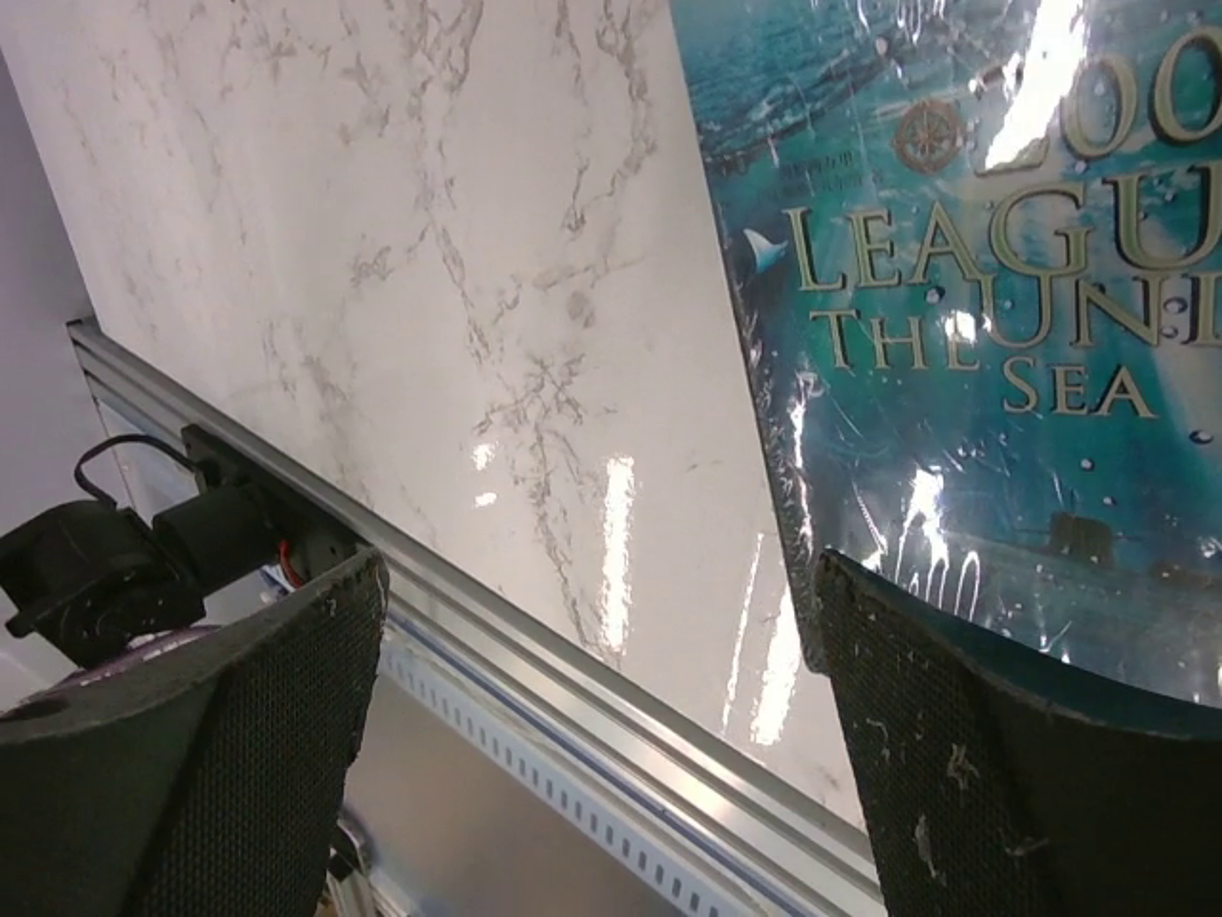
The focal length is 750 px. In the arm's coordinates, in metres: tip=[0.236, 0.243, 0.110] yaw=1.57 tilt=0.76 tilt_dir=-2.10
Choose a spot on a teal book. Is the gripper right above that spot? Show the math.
Teal book: at (965, 191)
Spot straight below the gripper: (766, 437)
Offset right in the picture ≈ 0.039 m
Offset up in the picture ≈ 0.067 m
Picture right, in the arm's axes = (cos(yaw), sin(yaw)) = (cos(1.57), sin(1.57)) = (0.001, 1.000)
Picture up, in the arm's axes = (-sin(yaw), cos(yaw)) = (-1.000, 0.001)
Move = offset right × picture right + offset up × picture up = 0.039 × (0.001, 1.000) + 0.067 × (-1.000, 0.001) = (-0.067, 0.039) m
New position = tip + move = (0.236, 0.243) + (-0.067, 0.039) = (0.169, 0.282) m
Distance to move = √((-0.067)² + 0.039²) = 0.078 m
Lined up (within 0.02 m)? 0.078 ≥ 0.02, so no
